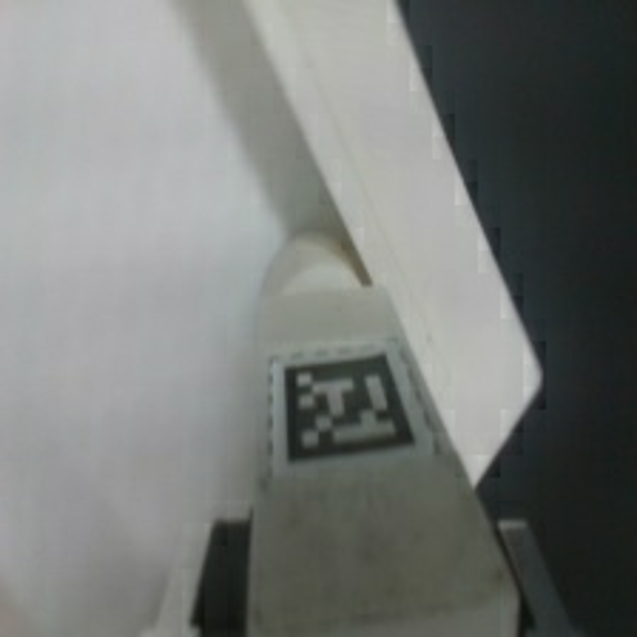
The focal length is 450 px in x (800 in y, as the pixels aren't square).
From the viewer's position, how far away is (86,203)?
0.129 m

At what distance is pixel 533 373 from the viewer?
0.127m

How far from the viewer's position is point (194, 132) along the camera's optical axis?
130 mm

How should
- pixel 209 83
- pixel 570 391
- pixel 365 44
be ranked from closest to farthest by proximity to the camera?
pixel 365 44, pixel 209 83, pixel 570 391

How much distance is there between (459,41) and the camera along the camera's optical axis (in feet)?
0.448

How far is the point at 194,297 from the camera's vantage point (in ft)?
0.450

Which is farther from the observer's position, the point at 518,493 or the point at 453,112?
the point at 518,493

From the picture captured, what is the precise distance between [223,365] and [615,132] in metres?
0.134

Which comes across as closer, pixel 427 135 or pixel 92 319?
pixel 427 135

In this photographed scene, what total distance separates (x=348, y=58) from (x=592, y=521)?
0.463 ft

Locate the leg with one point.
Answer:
(348, 427)

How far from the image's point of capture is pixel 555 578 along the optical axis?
0.174 metres

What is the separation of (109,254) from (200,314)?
2.7cm

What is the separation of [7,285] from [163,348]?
0.146ft

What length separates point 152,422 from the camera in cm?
14.2

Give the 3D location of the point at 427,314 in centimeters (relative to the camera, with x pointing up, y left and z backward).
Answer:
(0.0, -2.8, -11.9)

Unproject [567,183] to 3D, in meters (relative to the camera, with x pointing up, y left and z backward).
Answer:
(0.024, -0.080, -0.148)

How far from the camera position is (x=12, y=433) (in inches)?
5.38
